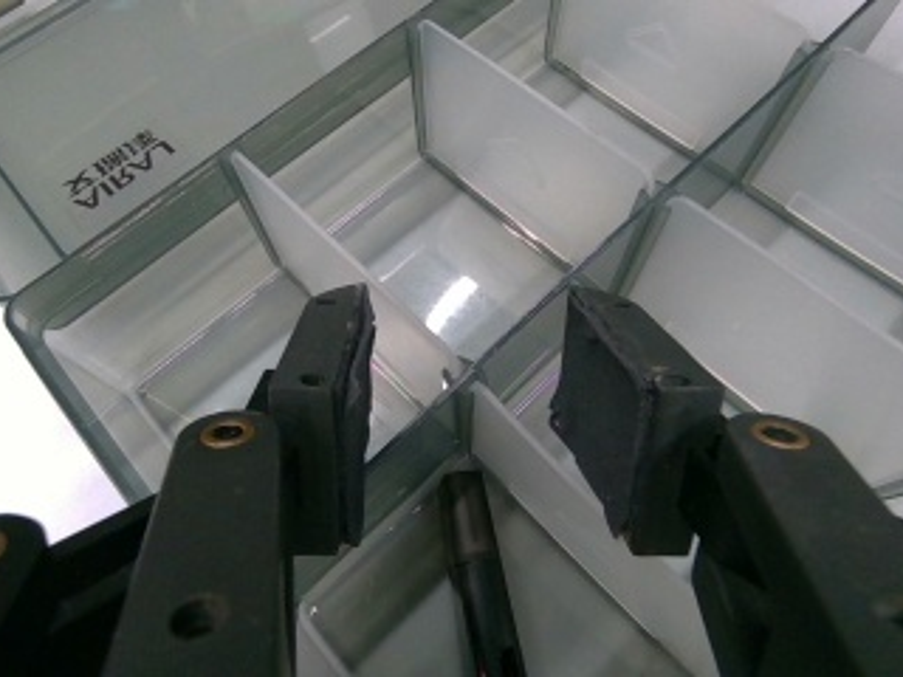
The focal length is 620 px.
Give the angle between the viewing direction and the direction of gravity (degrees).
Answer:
25
